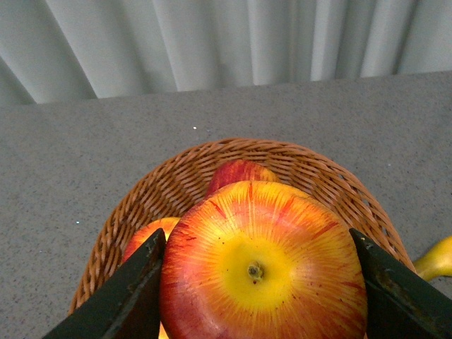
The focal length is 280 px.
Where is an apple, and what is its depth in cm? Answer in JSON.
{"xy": [261, 261], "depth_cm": 8.0}
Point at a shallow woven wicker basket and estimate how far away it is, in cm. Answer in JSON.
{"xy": [167, 192], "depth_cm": 29.4}
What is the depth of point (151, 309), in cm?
7.5
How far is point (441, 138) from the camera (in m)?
0.35
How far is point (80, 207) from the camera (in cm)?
36.0
